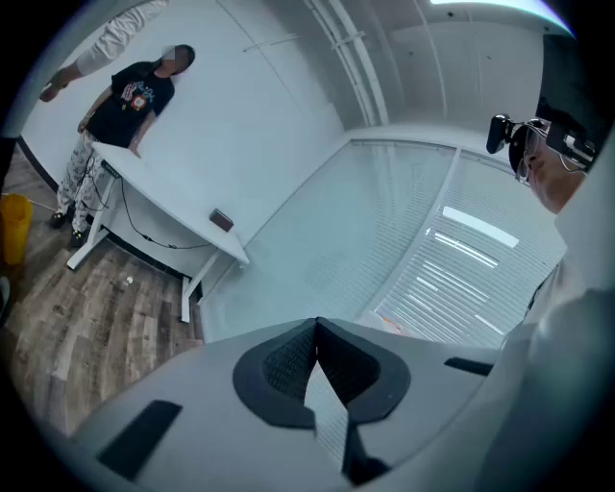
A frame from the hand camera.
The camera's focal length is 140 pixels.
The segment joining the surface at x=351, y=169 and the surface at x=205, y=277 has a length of 181.7 cm.
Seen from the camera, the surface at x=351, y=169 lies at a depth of 125.3 cm.
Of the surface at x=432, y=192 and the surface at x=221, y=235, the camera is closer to the surface at x=432, y=192.
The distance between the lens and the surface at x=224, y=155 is 104.9 cm.
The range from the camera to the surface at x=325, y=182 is 132.3 cm.
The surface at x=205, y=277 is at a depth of 129.0 cm.
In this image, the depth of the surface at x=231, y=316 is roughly 97.1 cm.
